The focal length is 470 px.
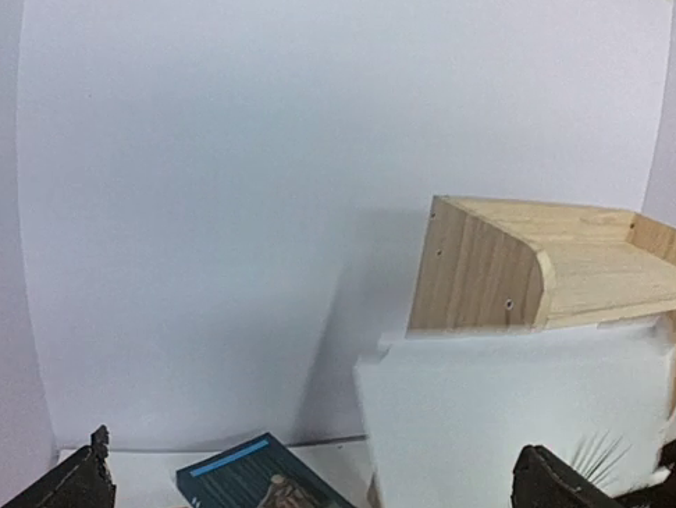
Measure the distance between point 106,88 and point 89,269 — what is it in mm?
243

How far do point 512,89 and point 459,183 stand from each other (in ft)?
0.586

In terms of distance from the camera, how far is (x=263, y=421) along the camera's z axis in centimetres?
76.0

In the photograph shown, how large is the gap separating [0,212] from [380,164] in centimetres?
51.2

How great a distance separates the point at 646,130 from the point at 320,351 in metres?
0.803

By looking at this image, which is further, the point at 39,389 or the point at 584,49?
the point at 584,49

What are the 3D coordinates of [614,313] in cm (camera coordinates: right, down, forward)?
(26.4, 5.9, 40.0)

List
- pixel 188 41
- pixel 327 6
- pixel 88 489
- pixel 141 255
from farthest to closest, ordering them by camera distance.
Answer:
1. pixel 141 255
2. pixel 327 6
3. pixel 188 41
4. pixel 88 489

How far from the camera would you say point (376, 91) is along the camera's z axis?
0.629 m

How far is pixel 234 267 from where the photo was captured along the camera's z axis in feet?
2.139

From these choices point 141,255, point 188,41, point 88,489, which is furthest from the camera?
point 141,255

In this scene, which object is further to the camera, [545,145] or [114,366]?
[545,145]

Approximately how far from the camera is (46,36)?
461mm

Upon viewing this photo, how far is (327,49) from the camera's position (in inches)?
23.09

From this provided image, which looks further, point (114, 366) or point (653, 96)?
point (653, 96)

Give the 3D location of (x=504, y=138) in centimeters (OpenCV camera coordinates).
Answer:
(27.2, -18.5, 72.4)

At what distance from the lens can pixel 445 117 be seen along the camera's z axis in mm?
678

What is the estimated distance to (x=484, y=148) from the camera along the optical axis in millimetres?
719

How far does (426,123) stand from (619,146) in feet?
1.532

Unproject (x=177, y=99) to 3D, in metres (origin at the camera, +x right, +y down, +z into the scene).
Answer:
(-0.200, -0.192, 0.547)

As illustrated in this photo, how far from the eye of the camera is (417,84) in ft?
2.116

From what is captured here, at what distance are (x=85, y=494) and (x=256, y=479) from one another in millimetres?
624

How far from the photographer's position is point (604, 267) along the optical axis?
0.505 meters
